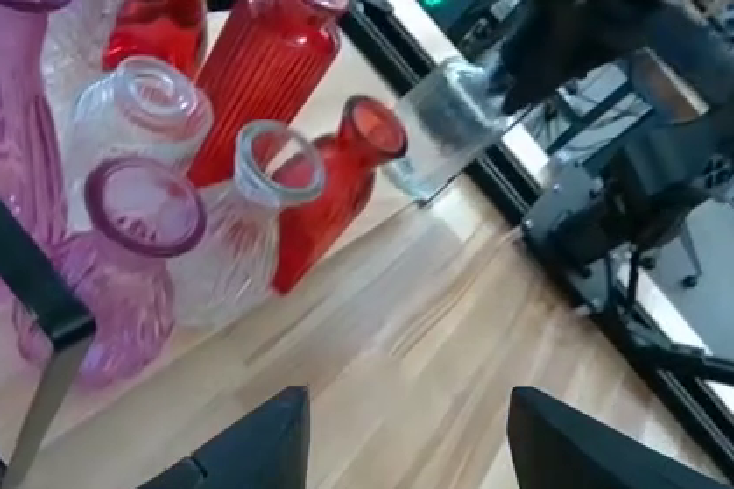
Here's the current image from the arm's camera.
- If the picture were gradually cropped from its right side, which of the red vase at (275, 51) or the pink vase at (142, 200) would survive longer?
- The pink vase.
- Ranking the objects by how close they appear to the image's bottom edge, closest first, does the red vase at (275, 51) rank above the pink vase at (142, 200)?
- No.
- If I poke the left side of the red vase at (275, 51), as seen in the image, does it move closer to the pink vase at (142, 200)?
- No.
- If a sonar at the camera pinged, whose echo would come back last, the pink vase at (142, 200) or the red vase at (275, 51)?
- The red vase.
